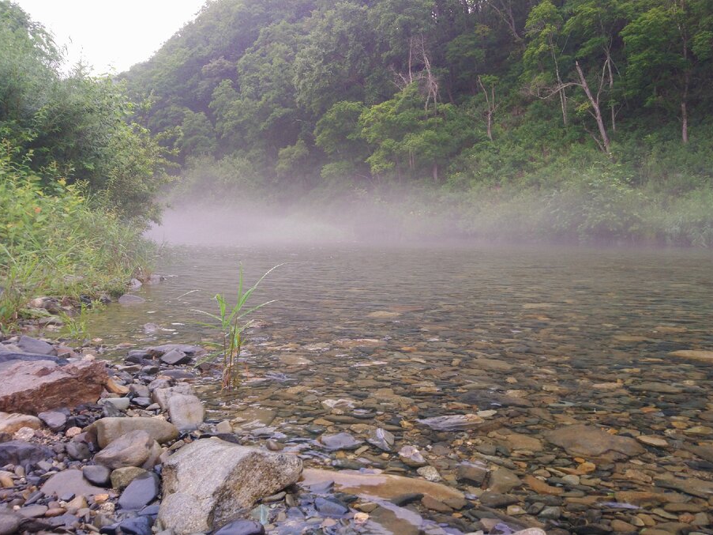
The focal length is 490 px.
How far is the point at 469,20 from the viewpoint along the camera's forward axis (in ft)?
116

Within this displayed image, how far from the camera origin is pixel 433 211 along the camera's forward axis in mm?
28968

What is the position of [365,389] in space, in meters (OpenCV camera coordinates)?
(0.07, 0.88, 3.53)

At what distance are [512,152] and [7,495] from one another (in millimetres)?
28608

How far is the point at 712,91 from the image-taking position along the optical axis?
22.6 meters

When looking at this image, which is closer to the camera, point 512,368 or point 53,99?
point 512,368

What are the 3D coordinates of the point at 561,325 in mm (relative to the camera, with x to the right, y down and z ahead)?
(2257, 633, 5365)

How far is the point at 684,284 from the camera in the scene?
320 inches

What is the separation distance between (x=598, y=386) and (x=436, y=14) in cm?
3714

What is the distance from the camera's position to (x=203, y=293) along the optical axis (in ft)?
27.3

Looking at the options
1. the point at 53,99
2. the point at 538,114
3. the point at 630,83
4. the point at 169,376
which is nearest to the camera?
the point at 169,376

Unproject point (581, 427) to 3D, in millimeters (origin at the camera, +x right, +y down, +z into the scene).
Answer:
(1293, 916, 2802)

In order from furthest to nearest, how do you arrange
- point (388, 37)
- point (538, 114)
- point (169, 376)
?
point (388, 37), point (538, 114), point (169, 376)

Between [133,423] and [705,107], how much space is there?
28131mm

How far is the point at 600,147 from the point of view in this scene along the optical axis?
80.6ft

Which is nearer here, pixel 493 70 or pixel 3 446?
pixel 3 446

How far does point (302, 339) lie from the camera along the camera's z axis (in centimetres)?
505

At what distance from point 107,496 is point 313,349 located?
259cm

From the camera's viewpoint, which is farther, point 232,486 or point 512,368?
point 512,368

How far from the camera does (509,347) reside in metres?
4.54

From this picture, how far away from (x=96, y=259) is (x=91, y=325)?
2692mm

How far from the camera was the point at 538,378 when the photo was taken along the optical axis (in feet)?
12.0

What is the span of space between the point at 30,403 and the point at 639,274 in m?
10.2
